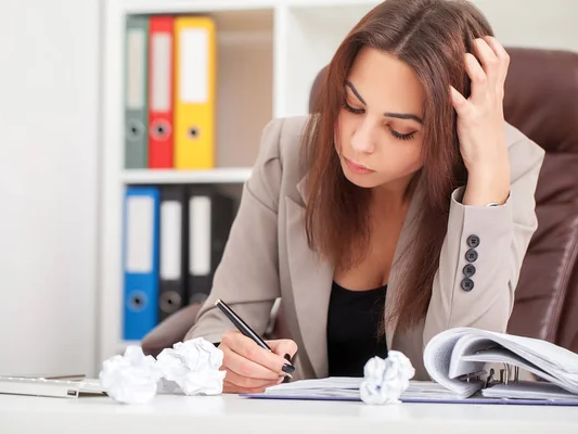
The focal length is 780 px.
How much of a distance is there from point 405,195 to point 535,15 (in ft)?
3.28

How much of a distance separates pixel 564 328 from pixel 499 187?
1.78 ft

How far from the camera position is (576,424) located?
56 cm

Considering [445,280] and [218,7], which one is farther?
[218,7]

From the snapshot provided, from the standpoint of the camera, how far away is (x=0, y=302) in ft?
5.26

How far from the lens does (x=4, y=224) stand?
1.62 m

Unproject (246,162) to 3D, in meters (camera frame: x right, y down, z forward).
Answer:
(-0.13, -0.16, 2.33)

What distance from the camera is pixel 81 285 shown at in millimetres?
2072

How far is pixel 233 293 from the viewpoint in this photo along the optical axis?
1289mm

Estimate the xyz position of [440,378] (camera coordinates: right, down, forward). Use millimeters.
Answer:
(150, 159, 769)

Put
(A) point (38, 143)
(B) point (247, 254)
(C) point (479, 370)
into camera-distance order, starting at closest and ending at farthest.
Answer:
(C) point (479, 370)
(B) point (247, 254)
(A) point (38, 143)

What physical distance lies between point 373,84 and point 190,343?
1.48 feet

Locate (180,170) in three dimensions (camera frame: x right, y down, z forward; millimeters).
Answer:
(-290, -123, 2082)

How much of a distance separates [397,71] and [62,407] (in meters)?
0.64

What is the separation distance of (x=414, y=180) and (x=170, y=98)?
3.14ft

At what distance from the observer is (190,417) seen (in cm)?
57

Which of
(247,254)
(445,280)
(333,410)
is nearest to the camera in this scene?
(333,410)

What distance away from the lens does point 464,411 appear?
621 millimetres

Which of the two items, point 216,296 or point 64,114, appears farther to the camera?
point 64,114

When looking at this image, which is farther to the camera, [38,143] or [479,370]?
[38,143]

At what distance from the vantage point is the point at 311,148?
130cm

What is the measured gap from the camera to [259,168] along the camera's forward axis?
4.55ft

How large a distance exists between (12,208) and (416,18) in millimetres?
996
